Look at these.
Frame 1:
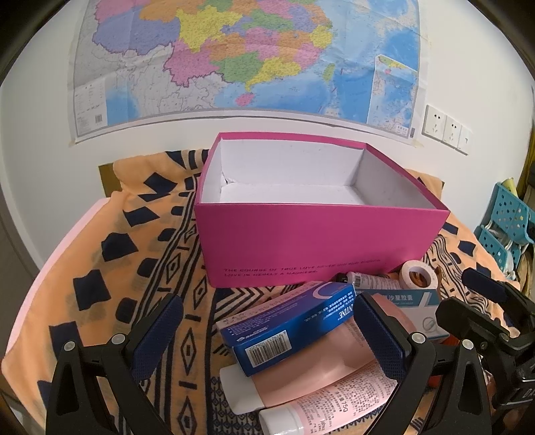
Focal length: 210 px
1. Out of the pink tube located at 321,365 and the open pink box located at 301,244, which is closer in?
pink tube
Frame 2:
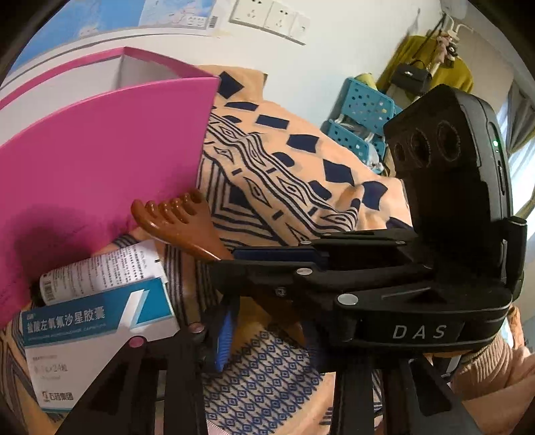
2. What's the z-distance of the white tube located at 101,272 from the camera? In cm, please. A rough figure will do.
9
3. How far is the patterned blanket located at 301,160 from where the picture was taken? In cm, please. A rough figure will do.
27
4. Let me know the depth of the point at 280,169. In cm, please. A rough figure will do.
24
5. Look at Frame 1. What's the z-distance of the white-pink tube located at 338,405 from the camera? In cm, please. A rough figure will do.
10
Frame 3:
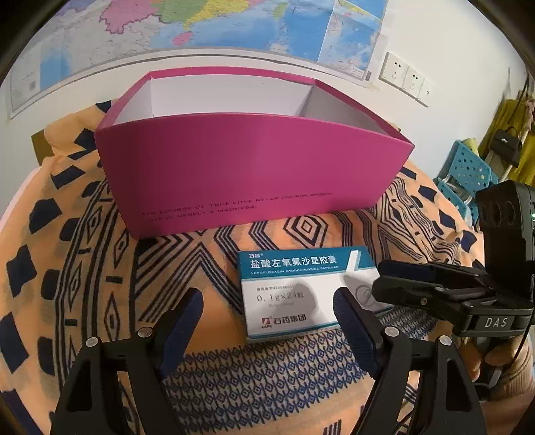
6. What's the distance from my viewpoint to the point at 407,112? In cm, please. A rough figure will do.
43
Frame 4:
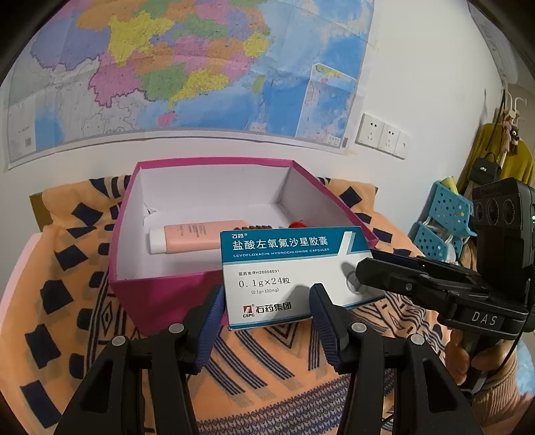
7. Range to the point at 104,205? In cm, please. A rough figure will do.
32
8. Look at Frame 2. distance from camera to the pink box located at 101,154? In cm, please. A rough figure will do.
7
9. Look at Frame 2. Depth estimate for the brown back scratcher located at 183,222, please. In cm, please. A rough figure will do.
11
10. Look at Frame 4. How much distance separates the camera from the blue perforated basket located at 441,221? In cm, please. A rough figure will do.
70
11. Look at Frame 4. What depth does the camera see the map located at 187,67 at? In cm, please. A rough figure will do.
26
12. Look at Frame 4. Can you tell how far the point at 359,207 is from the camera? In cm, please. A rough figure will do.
55
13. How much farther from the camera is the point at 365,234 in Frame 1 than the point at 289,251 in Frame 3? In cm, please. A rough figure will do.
3
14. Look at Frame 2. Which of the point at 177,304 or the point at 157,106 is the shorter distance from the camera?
point at 157,106
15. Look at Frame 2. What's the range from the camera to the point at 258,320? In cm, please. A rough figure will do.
13
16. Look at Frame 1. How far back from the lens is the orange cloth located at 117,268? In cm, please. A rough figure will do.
21
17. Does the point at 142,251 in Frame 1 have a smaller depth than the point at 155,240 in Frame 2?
no
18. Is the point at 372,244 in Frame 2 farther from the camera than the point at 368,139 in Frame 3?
no
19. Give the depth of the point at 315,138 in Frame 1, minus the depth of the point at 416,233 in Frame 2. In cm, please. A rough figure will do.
23
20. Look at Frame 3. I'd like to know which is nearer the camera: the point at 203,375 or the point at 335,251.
point at 203,375
